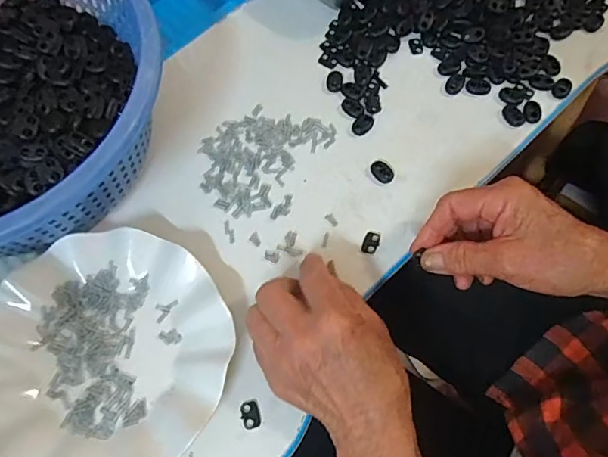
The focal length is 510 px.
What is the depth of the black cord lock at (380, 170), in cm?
42.6
